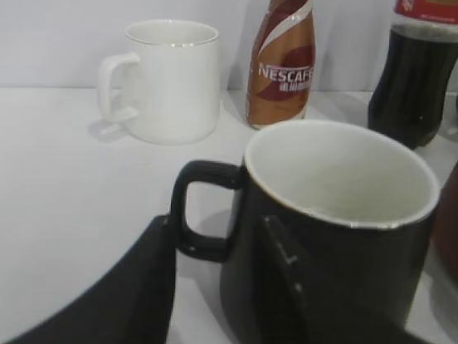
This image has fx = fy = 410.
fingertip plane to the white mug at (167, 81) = 221 mm
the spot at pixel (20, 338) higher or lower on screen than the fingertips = lower
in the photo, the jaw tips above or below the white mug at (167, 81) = below
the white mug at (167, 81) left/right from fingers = left: 34 mm
